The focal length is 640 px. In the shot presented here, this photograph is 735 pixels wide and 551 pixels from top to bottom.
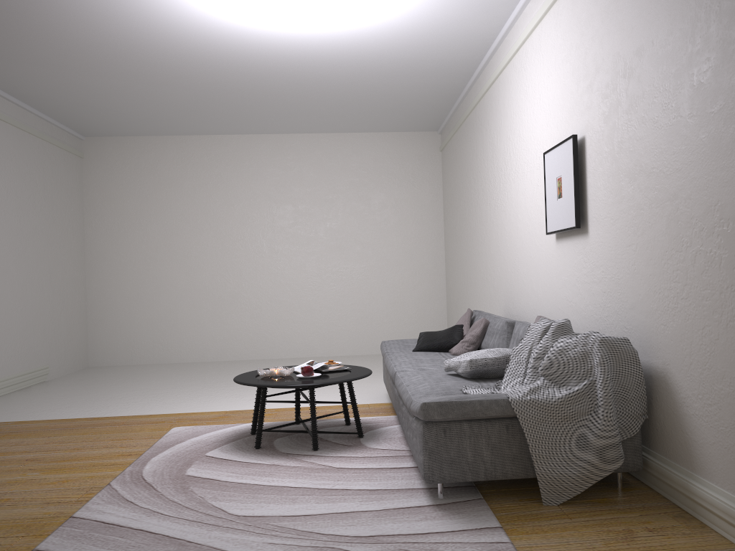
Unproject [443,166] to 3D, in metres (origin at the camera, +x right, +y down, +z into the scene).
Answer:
(0.72, -1.58, 9.17)

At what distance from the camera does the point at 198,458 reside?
154 inches

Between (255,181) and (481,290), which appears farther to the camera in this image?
(255,181)

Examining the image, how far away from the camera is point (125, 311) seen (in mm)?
8921

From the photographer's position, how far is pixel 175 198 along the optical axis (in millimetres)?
8981

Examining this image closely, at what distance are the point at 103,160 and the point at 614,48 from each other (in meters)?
7.60

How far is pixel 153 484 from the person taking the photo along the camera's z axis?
11.2 ft

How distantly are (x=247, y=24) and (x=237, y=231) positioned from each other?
13.8ft

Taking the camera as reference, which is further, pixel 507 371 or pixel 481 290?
pixel 481 290

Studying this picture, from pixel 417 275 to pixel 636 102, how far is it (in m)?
6.17

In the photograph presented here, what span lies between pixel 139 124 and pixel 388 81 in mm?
3578

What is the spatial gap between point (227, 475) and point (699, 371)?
248 centimetres

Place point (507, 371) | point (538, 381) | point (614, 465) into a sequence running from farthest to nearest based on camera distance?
point (507, 371)
point (538, 381)
point (614, 465)

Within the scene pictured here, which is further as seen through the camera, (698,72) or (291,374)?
(291,374)

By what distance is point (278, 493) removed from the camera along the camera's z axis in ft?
10.5

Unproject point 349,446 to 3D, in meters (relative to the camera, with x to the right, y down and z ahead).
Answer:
(-0.27, 1.09, 4.06)

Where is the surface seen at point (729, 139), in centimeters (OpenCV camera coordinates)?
(129, -52, 244)

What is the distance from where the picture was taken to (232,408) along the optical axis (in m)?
5.55

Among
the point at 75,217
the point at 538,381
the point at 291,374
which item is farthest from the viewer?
the point at 75,217

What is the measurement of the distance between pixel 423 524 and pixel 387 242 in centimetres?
666

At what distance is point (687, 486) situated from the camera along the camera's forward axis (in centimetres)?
277

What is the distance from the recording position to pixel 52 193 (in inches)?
312

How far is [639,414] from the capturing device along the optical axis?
10.0 feet
